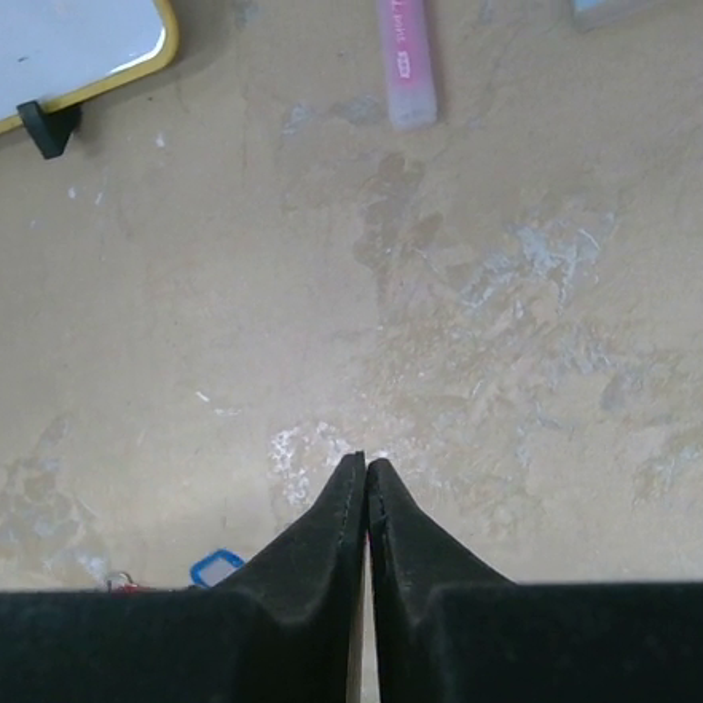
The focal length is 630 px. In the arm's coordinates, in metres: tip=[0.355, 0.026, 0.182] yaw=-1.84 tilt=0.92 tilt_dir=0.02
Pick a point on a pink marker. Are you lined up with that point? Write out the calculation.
Pink marker: at (415, 78)
Where the gripper would land if it went straight down: (484, 414)
Error right in the image ≈ -0.030 m
Error up in the image ≈ 0.161 m
Image right, in the arm's axes = (cos(yaw), sin(yaw)) = (cos(-1.84), sin(-1.84)) = (-0.266, -0.964)
Image up, in the arm's axes = (-sin(yaw), cos(yaw)) = (0.964, -0.266)
Move = error right × image right + error up × image up = -0.030 × (-0.266, -0.964) + 0.161 × (0.964, -0.266) = (0.163, -0.014) m
New position = tip + move = (0.355, 0.026) + (0.163, -0.014) = (0.518, 0.012) m
Length of the move = √(0.163² + (-0.014)²) = 0.164 m
Lined up (within 0.02 m)? 0.164 ≥ 0.02, so no
